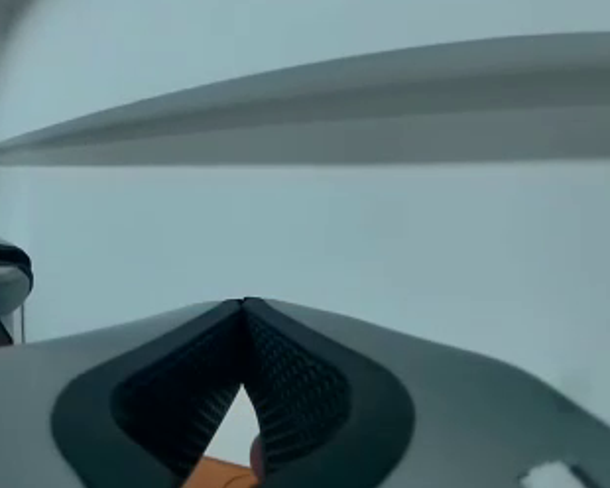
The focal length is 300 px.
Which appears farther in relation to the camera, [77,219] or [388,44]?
[77,219]

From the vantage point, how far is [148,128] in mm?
848

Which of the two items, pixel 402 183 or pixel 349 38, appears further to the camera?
pixel 402 183

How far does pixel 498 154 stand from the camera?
1.635ft

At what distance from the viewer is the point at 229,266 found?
29.58 inches

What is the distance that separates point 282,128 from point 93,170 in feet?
2.897

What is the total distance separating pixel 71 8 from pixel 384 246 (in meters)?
1.698

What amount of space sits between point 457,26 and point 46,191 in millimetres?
1836

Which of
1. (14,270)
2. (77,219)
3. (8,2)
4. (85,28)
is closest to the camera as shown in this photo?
(14,270)

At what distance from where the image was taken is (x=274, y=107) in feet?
2.180

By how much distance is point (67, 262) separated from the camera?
111.5 cm

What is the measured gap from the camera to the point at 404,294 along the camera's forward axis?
59.4cm

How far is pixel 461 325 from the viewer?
0.557m

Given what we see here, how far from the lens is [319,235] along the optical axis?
2.139 feet

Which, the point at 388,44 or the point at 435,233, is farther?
the point at 435,233

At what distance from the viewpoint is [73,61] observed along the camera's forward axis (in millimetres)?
802

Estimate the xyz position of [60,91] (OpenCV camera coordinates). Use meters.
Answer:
(-1.011, -0.577, 0.853)

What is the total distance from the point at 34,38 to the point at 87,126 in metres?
1.179

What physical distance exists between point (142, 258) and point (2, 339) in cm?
181.8

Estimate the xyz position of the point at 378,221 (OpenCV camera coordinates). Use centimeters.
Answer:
(14.7, -4.2, 60.1)

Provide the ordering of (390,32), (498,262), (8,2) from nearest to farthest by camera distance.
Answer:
(390,32)
(498,262)
(8,2)

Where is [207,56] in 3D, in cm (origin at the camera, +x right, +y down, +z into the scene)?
(-20.5, -40.0, 52.6)

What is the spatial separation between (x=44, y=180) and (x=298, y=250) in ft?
5.026
